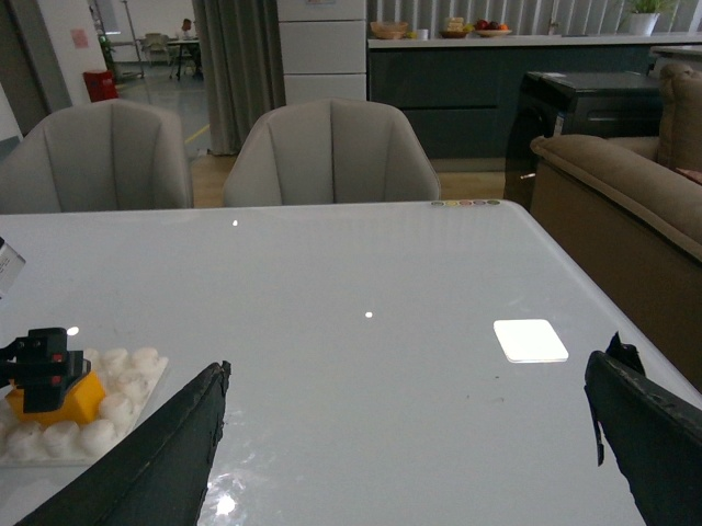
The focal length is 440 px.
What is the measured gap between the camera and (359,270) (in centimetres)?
67.2

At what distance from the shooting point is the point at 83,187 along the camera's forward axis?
1.062 m

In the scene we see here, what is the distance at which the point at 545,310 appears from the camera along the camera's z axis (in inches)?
22.42

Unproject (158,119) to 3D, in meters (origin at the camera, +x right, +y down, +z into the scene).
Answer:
(-0.443, -0.342, 0.997)

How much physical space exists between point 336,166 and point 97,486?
992 mm

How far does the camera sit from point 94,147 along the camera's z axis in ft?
3.413

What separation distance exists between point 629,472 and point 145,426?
93mm

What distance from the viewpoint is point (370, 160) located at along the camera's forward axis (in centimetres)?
100.0

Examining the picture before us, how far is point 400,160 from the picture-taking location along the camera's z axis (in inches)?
38.37

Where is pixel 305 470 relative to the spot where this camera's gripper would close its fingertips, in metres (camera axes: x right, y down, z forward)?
(-0.047, 0.150, 0.270)

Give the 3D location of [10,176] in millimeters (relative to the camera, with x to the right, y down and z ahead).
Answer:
(-778, -209, 987)

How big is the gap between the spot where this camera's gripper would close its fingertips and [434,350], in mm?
421

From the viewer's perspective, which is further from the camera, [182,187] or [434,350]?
[182,187]

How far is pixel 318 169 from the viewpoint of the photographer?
1.016 meters

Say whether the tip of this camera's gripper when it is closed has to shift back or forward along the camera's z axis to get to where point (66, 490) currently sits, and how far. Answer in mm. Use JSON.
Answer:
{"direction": "back", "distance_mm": 36}

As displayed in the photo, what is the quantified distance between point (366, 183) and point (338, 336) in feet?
1.836

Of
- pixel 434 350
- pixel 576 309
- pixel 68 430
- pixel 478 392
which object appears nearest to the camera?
pixel 68 430

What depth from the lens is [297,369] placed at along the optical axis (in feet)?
1.566

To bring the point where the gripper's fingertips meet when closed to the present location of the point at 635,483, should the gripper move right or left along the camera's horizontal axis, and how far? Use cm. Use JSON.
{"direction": "right", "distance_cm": 4.8}

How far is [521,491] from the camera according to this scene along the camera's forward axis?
351 mm

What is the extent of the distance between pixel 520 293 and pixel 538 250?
0.485 ft

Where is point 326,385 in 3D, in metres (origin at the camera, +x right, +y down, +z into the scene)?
(-0.026, 0.122, 0.457)

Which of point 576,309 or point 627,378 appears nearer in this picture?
point 627,378

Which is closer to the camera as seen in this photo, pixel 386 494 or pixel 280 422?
pixel 386 494

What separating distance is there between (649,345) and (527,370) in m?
0.159

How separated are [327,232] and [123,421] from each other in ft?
1.597

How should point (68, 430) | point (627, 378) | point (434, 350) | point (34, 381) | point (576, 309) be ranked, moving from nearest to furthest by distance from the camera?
point (627, 378) → point (34, 381) → point (68, 430) → point (434, 350) → point (576, 309)
